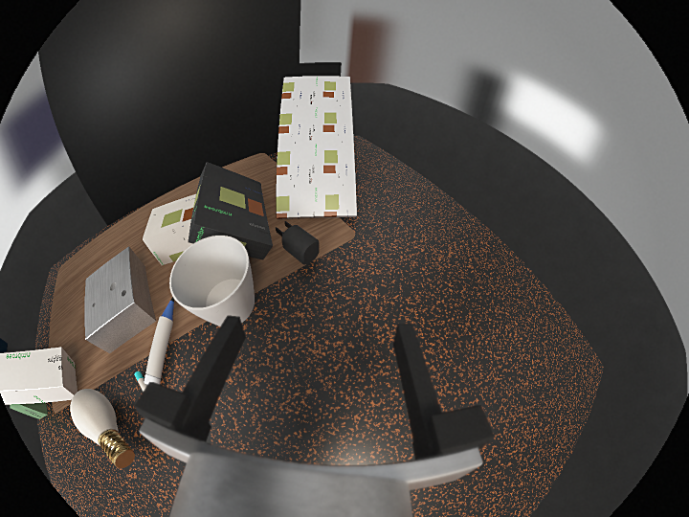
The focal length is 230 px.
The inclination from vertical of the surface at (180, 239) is 0°.
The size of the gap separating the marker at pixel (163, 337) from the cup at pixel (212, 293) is 3 centimetres.
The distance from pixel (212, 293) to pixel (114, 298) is 11 centimetres.
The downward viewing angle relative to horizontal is 52°.
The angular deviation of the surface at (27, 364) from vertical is 62°.
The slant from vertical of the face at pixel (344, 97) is 50°.
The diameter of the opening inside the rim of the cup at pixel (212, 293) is 7 centimetres.
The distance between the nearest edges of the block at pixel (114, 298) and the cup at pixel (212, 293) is 6 centimetres.
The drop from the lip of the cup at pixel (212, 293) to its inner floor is 5 centimetres.
